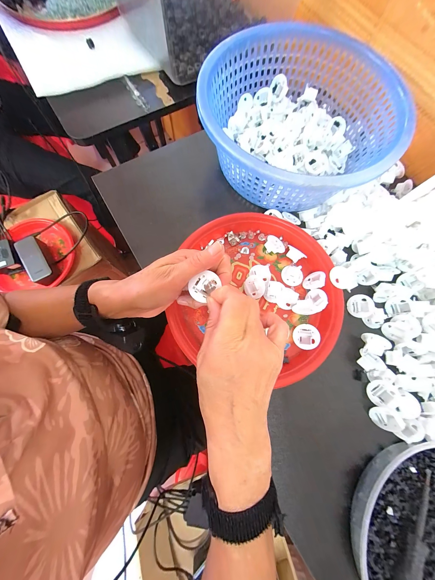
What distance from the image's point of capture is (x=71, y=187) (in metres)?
0.637

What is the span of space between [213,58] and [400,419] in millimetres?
536

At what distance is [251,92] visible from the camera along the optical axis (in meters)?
0.335

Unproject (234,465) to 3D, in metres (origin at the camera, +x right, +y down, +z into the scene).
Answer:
(0.013, 0.135, 0.149)

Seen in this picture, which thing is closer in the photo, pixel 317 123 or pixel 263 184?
pixel 263 184

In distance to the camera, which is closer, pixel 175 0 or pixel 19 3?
pixel 175 0

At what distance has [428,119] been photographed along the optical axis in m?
0.312

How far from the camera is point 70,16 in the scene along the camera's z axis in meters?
0.385

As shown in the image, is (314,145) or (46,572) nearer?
(46,572)

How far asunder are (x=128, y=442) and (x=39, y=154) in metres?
0.798

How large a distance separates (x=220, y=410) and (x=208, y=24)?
0.672 metres

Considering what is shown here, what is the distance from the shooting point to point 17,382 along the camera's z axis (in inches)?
7.53

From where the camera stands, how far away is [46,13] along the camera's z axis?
1.271 ft

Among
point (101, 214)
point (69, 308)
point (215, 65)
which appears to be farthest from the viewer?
point (101, 214)

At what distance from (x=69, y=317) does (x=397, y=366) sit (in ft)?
1.440

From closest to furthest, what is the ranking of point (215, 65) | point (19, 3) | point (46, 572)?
point (46, 572)
point (215, 65)
point (19, 3)

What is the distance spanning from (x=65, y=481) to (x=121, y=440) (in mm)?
72

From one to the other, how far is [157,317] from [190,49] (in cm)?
58.2

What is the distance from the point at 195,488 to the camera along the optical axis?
518 mm

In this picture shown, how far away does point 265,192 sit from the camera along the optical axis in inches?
10.69

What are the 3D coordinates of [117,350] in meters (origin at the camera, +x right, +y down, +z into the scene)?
(-0.174, 0.106, 0.337)

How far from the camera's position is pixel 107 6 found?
40.2 cm

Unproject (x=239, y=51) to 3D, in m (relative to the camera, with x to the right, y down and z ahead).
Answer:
(0.032, -0.347, 0.281)
